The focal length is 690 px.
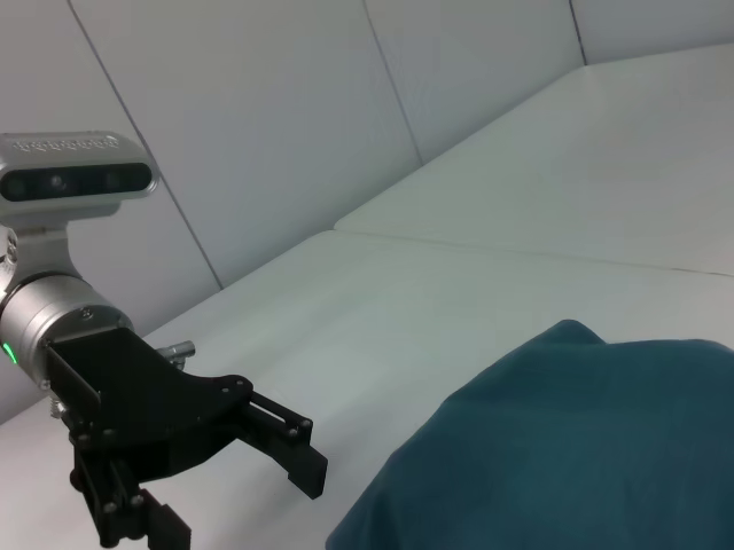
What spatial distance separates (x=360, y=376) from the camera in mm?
600

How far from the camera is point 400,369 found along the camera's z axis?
0.583 metres

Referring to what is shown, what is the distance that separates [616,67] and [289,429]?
1.004 metres

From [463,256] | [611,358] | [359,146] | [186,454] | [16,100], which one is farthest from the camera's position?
[359,146]

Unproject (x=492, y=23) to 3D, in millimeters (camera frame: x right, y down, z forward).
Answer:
(196, -421, 1155)

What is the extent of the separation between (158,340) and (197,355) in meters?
0.122

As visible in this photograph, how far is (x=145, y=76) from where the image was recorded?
35.41 inches

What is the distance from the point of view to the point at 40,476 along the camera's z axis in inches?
26.60

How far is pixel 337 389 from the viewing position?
598 mm

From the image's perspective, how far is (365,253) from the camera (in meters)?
0.868

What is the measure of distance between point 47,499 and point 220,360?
0.682ft

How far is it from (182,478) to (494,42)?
35.11 inches

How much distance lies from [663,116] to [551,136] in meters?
0.155

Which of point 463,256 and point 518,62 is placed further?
point 518,62

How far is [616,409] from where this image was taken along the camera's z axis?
0.436m

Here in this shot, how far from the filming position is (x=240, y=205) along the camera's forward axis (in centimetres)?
100.1

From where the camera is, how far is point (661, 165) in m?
0.740

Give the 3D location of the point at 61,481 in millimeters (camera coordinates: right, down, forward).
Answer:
(-289, 189, 650)

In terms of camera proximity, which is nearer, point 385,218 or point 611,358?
point 611,358

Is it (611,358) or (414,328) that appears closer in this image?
(611,358)

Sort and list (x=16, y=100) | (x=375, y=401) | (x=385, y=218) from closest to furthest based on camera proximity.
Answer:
(x=375, y=401)
(x=16, y=100)
(x=385, y=218)

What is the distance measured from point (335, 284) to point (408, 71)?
0.449 metres

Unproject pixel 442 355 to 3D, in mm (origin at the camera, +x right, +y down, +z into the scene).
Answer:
(57, 65, 577)
